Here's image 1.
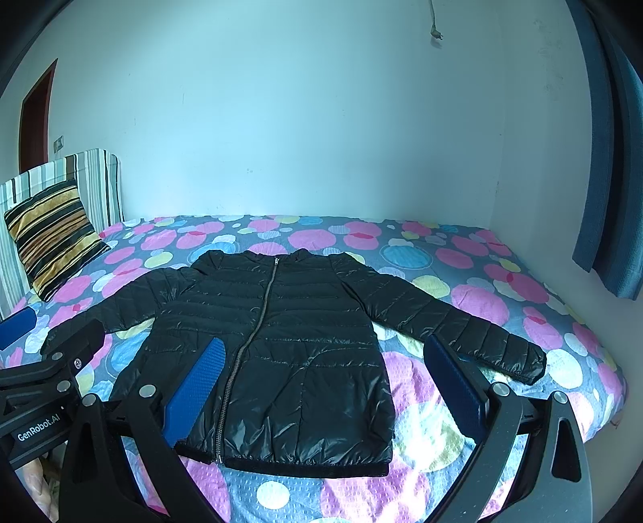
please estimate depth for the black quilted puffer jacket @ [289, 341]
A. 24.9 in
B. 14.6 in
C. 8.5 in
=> B. 14.6 in
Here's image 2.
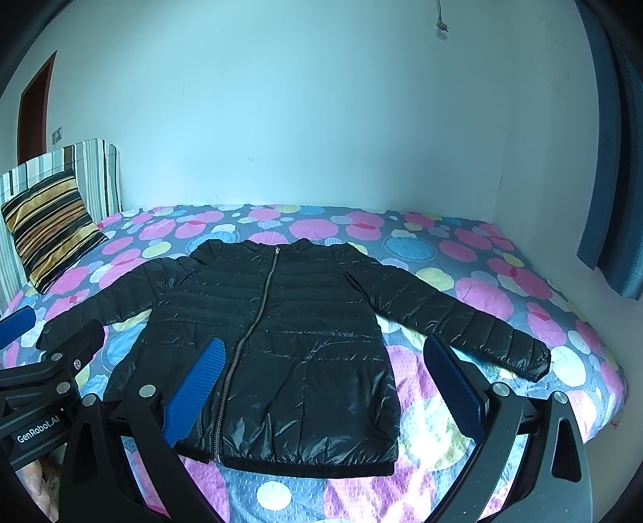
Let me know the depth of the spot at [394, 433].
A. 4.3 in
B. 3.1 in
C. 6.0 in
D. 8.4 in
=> D. 8.4 in
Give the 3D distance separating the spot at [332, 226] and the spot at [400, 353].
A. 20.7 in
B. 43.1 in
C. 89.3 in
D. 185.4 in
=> A. 20.7 in
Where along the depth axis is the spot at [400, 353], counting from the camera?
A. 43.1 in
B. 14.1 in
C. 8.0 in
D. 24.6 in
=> B. 14.1 in
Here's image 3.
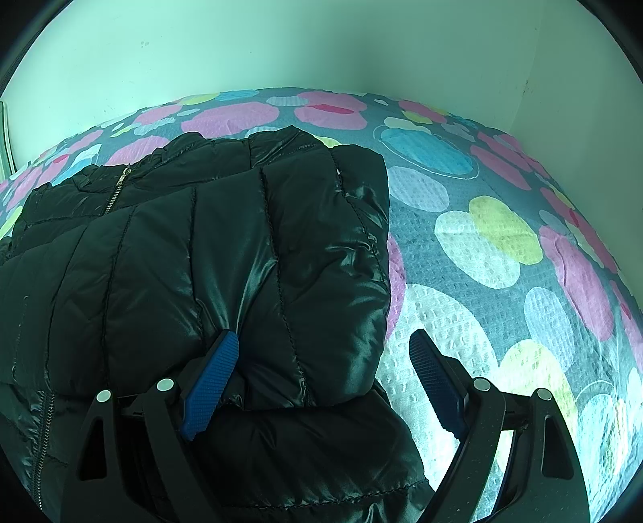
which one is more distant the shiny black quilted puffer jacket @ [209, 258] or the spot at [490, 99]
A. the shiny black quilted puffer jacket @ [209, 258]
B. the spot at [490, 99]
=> B. the spot at [490, 99]
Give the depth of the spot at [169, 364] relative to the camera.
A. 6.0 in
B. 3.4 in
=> B. 3.4 in
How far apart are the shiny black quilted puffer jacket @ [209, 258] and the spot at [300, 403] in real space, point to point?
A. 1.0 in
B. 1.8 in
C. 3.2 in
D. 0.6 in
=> C. 3.2 in
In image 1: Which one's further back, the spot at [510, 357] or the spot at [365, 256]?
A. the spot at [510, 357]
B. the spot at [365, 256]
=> B. the spot at [365, 256]
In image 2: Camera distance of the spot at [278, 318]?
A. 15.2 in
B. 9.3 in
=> A. 15.2 in
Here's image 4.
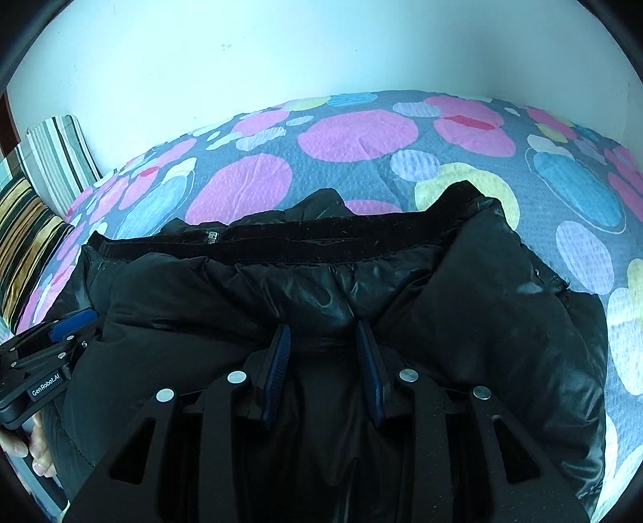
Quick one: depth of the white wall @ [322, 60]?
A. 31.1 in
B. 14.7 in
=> B. 14.7 in
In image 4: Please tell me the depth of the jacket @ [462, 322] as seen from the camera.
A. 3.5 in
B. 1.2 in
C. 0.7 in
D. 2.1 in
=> A. 3.5 in
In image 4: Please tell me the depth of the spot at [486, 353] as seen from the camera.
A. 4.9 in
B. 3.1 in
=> B. 3.1 in
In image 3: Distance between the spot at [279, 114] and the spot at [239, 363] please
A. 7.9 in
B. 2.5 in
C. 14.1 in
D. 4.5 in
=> C. 14.1 in
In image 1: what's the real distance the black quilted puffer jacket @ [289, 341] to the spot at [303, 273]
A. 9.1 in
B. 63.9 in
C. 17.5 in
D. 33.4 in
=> A. 9.1 in
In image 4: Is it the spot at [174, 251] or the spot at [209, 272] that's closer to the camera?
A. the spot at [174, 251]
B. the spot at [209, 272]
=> B. the spot at [209, 272]
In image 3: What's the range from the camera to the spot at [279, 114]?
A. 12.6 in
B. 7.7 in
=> A. 12.6 in
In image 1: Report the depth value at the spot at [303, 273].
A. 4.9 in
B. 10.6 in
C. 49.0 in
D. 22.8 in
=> D. 22.8 in
